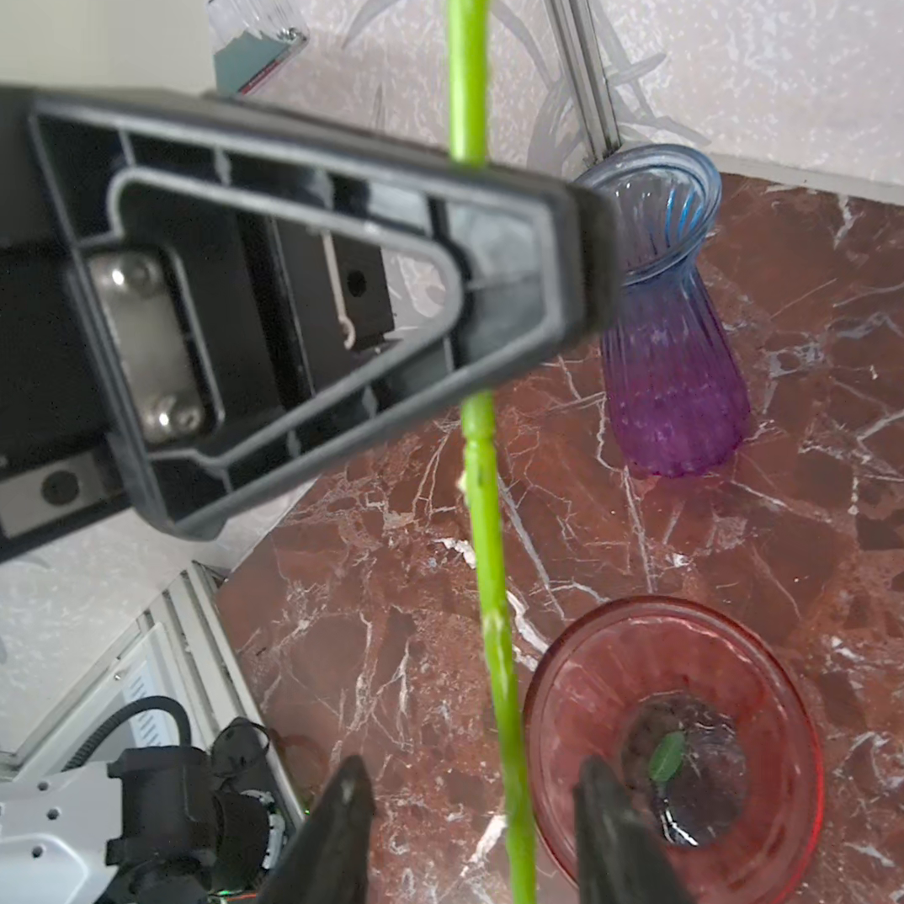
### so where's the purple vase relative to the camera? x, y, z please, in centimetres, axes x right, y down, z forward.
[14.1, -4.8, 38.3]

